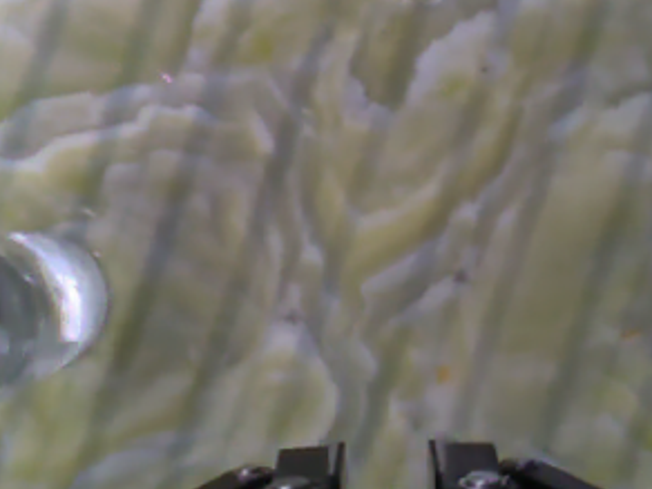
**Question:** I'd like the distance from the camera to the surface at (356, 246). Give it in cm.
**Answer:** 47.5 centimeters

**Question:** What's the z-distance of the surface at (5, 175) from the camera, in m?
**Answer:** 0.485 meters

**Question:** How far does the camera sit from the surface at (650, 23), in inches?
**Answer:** 18.0 inches

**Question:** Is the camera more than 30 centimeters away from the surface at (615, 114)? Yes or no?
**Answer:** yes

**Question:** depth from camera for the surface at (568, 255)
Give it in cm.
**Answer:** 46.8 centimeters

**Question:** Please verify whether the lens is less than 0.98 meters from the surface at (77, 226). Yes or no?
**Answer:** yes

